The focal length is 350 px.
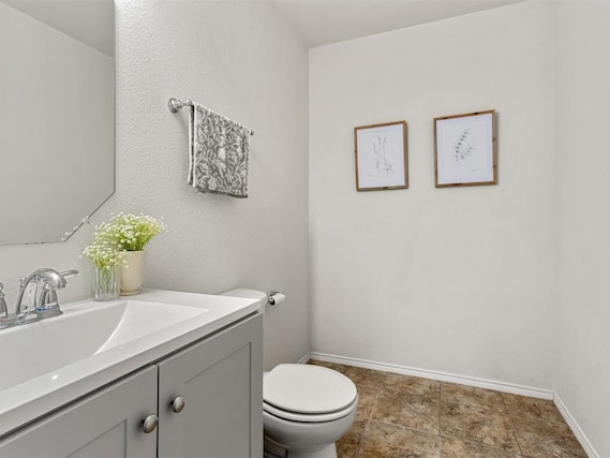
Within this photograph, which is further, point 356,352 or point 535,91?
point 356,352

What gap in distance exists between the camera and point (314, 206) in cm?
273

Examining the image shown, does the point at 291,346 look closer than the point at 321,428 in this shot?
No

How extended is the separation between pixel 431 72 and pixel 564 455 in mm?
2284

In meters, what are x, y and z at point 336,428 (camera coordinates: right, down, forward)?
(0.11, 0.74, 1.30)

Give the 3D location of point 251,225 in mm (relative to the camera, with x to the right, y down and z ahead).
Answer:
(-301, -18, 1952)

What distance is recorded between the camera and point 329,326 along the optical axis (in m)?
2.69

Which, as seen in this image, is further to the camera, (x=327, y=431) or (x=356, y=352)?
(x=356, y=352)

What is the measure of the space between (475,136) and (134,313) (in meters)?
2.20

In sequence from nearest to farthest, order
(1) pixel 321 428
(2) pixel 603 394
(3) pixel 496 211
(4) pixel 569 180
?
1. (1) pixel 321 428
2. (2) pixel 603 394
3. (4) pixel 569 180
4. (3) pixel 496 211

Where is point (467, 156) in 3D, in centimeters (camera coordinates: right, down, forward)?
(106, -47, 229)

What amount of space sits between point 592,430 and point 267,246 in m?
1.82

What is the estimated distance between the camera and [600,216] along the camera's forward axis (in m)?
1.55

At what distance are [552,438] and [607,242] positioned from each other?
1035 mm

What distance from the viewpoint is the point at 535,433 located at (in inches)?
71.4

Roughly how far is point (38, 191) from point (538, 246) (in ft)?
8.24

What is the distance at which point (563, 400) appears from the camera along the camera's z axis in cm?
200

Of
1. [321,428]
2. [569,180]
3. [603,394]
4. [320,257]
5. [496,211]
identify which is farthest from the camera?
[320,257]

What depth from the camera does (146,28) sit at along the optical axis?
1.28 meters

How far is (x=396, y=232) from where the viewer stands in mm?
2494

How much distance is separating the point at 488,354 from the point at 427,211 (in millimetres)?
1006

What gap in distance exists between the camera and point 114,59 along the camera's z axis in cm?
116

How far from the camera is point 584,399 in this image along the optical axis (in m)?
1.72
